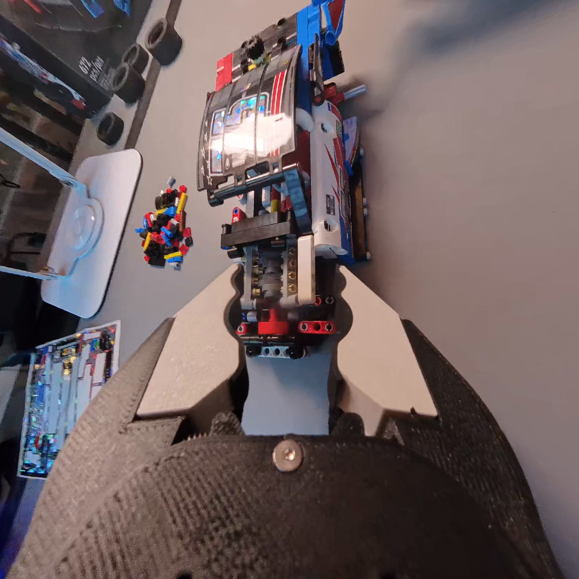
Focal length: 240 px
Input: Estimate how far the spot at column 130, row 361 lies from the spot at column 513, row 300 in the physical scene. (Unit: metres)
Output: 0.18
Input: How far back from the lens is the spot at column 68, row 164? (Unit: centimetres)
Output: 150
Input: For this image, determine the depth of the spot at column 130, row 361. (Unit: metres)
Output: 0.07
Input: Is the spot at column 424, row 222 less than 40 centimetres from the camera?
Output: yes
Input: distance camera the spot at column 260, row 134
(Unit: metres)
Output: 0.14
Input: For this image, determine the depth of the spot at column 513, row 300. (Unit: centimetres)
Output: 13
